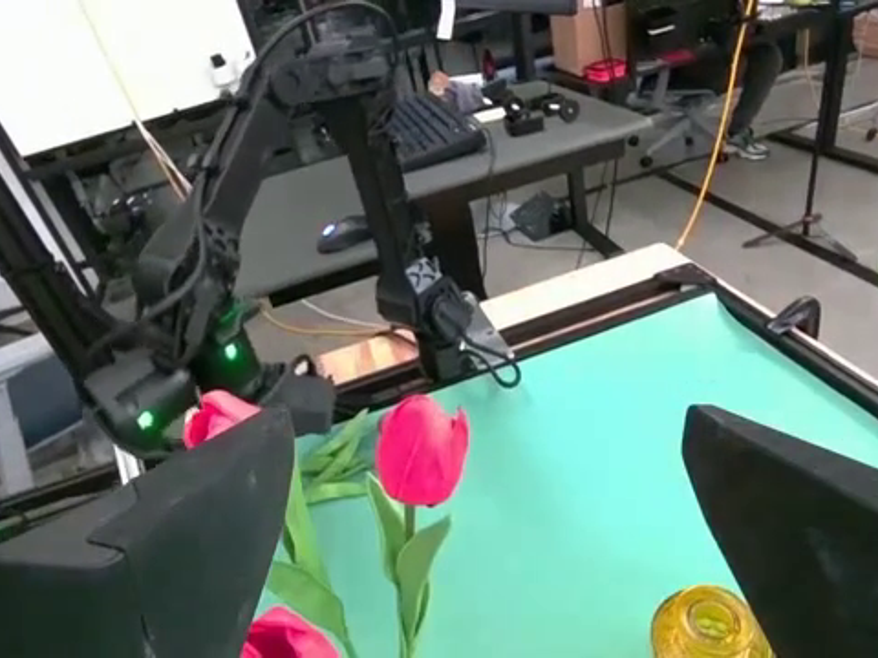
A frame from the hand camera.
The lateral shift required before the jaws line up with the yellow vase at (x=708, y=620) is 151 mm to the right.
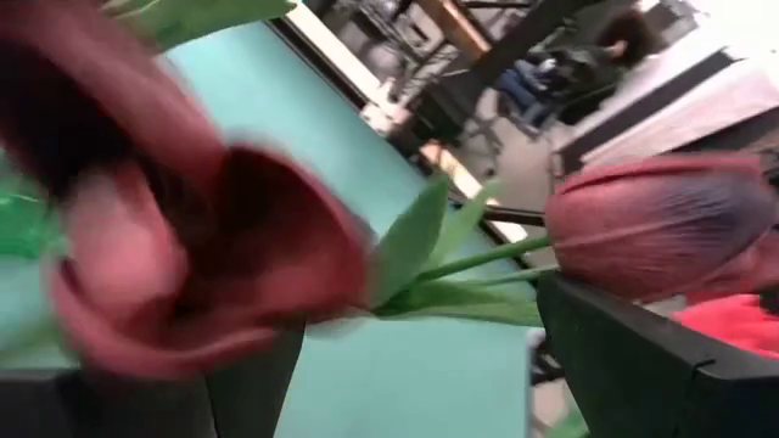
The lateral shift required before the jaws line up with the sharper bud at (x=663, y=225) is 53 mm to the right.
